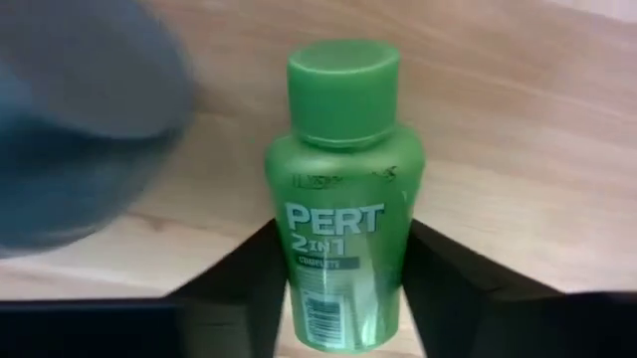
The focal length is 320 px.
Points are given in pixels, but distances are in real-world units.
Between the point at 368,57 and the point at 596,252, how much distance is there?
0.12m

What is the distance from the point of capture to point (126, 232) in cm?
12.5

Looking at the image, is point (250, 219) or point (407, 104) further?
point (250, 219)

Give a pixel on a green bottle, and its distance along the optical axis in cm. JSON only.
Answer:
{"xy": [343, 199], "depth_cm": 7.3}

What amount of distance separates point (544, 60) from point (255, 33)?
7.2 cm

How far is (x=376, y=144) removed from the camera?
0.07 m

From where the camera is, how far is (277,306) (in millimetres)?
83

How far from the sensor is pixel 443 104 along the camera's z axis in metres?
0.09

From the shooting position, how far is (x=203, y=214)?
0.12 m

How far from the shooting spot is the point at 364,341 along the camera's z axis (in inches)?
3.75

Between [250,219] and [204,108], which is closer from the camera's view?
[204,108]

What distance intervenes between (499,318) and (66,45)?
0.11 metres

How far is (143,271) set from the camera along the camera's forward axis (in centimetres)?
13.9

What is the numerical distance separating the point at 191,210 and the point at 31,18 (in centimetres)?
6.8

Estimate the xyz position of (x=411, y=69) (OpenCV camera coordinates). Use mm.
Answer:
(24, -28, 82)

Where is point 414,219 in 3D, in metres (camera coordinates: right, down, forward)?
(0.031, 0.013, 0.104)

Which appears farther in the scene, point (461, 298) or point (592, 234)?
point (592, 234)

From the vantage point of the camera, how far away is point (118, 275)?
0.14m
